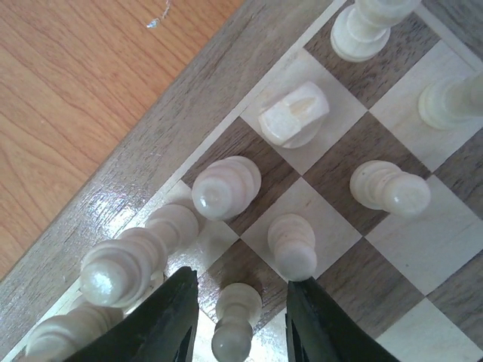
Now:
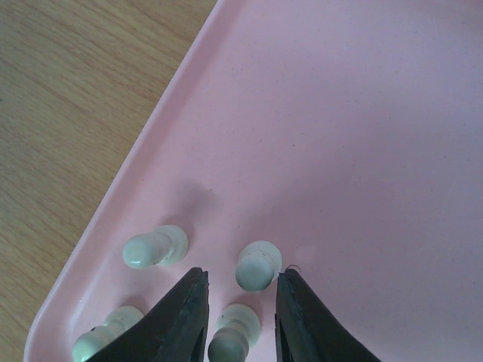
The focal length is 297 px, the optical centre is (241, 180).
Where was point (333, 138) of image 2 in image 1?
out of view
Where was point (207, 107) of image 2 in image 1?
out of view
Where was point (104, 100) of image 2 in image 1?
out of view
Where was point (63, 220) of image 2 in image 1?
out of view
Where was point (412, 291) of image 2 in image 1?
out of view
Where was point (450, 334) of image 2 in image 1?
out of view
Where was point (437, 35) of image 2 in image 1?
out of view
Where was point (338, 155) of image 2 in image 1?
out of view
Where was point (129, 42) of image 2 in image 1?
out of view
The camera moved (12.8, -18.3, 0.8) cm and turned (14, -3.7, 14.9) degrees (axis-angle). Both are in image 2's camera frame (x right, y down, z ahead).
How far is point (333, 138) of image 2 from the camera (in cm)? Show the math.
Match in image 1: out of view, so can't triangulate
Depth by eye ≈ 11.2 cm
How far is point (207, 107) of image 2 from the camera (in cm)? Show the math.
Match in image 1: out of view, so can't triangulate
Depth by eye ≈ 12.1 cm
